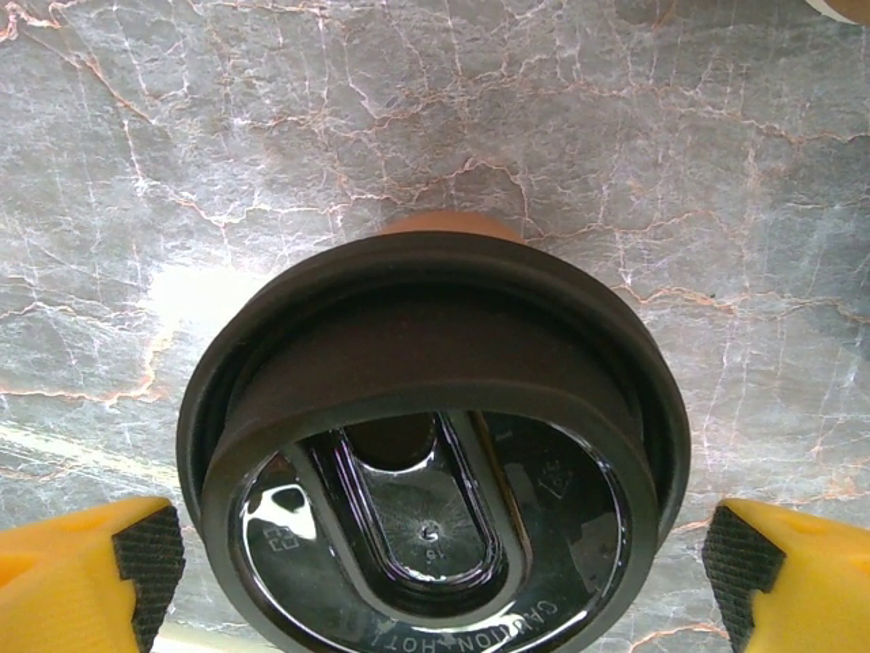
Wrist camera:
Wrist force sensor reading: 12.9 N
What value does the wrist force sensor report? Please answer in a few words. 12.9 N
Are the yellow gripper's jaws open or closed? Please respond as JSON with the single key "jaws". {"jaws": "open"}
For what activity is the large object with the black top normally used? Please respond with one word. Drinking
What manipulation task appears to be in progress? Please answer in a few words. Grasping or releasing a cup
